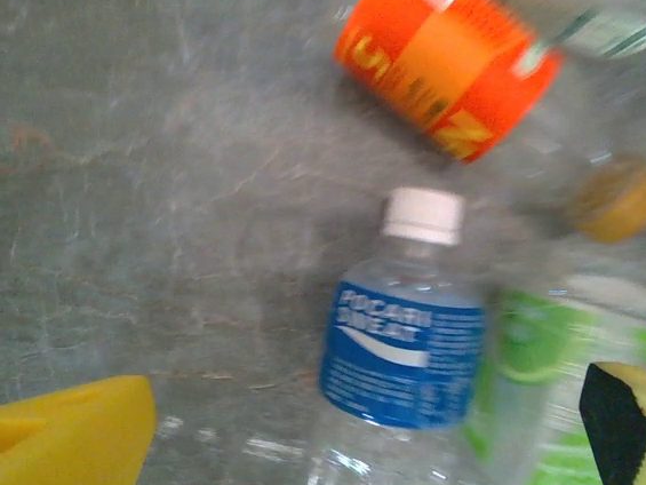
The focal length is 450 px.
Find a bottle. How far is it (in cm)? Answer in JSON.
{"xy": [405, 340], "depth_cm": 16.0}
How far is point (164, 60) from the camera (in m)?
0.222
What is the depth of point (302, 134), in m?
0.224
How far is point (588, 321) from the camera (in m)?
0.171
